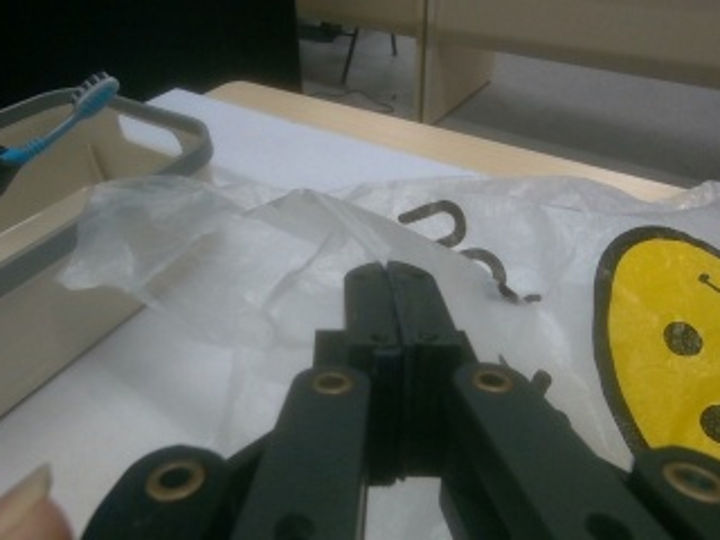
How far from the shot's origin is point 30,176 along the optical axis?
40.6 centimetres

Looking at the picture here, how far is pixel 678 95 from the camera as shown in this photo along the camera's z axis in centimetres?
211.0

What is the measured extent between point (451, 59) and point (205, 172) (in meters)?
1.724

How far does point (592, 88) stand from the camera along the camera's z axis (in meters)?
2.180

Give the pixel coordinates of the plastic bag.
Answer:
(561, 259)

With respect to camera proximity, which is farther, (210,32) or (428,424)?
(210,32)

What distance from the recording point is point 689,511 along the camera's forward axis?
0.163ft

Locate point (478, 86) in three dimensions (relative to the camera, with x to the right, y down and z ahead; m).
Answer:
(0.517, -0.806, 2.163)

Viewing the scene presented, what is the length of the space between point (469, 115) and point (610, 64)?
664 mm

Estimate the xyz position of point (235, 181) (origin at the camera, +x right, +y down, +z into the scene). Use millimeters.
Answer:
(-116, -83, 451)

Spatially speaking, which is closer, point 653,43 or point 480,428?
point 480,428

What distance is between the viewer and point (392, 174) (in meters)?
0.445

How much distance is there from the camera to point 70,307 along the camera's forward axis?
10.99 inches

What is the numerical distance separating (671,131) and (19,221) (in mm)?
2154

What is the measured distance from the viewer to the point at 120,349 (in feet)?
0.999

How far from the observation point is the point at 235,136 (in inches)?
20.33

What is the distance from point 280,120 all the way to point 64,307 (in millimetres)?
334

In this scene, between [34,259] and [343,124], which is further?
[343,124]
